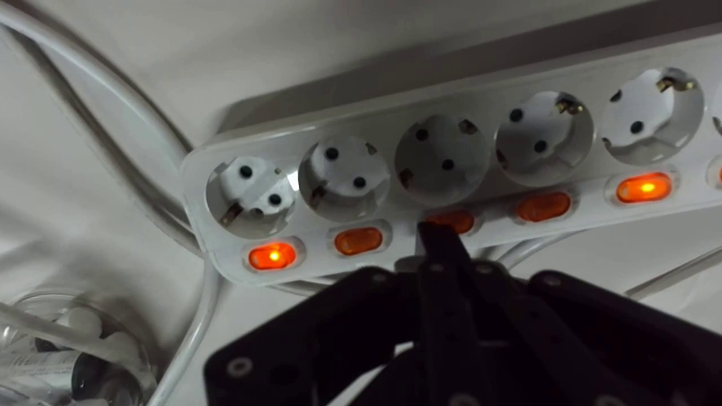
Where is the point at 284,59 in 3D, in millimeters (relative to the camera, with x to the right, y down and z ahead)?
(-38, -70, 198)

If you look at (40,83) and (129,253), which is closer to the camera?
(40,83)

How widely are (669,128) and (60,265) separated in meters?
0.314

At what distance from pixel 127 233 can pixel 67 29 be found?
0.103 m

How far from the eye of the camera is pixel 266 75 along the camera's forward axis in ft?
0.659

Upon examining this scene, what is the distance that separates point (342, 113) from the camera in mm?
171

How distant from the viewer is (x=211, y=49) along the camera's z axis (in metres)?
0.196

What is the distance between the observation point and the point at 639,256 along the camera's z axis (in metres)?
0.244

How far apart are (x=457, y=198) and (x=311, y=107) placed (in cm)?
8.6

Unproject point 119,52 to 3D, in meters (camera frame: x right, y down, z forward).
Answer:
(-0.115, -0.072, 0.195)

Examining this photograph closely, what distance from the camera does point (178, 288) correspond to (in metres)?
0.241

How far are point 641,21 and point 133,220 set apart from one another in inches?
10.85

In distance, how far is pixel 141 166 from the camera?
214mm

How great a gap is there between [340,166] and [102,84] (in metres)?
0.121

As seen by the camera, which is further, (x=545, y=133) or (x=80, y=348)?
(x=80, y=348)

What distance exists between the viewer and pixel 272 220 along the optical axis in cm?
19.7

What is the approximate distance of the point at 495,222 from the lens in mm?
187

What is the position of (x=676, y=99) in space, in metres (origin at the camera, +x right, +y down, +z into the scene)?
(0.133, -0.045, 0.176)

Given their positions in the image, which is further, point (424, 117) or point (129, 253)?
point (129, 253)

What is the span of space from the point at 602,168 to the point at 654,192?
0.026 meters

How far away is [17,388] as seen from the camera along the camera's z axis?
197mm

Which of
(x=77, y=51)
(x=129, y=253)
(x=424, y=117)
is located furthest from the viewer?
(x=129, y=253)

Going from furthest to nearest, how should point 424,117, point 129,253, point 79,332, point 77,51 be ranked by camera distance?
1. point 129,253
2. point 79,332
3. point 77,51
4. point 424,117
